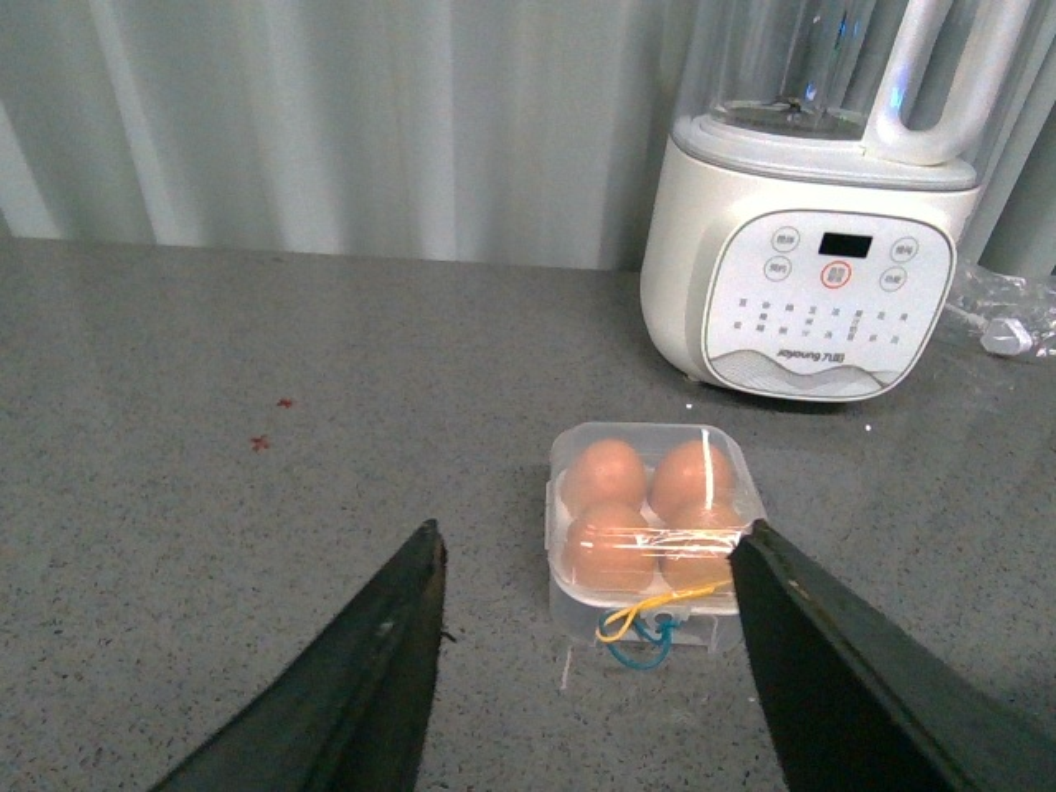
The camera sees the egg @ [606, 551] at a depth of 27.7 centimetres.
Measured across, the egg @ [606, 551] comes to 3.5 centimetres.
